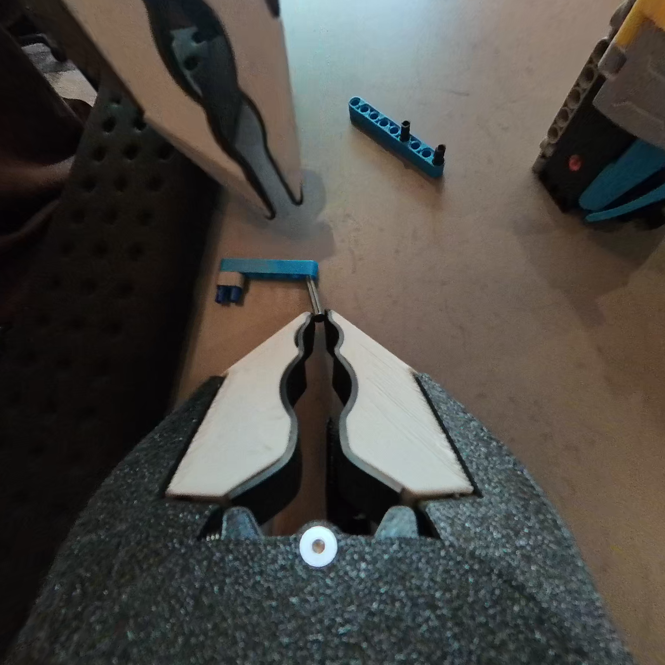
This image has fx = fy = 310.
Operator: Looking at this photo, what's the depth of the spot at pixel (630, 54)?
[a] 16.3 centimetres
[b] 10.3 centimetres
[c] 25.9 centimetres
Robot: [b] 10.3 centimetres
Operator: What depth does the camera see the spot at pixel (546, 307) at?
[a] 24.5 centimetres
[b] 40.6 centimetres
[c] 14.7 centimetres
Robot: [c] 14.7 centimetres
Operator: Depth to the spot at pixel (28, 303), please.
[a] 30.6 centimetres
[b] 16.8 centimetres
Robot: [b] 16.8 centimetres
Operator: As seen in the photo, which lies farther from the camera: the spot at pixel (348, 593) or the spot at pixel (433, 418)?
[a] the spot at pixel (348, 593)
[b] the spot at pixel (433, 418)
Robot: [b] the spot at pixel (433, 418)
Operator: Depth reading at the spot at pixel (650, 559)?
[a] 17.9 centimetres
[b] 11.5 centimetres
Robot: [b] 11.5 centimetres
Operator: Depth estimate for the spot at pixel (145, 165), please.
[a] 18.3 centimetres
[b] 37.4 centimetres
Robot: [a] 18.3 centimetres
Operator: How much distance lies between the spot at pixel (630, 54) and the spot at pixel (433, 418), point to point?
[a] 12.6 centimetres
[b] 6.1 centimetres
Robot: [a] 12.6 centimetres
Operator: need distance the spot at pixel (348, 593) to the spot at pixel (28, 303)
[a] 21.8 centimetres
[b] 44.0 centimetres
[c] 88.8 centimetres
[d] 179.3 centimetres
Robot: [a] 21.8 centimetres
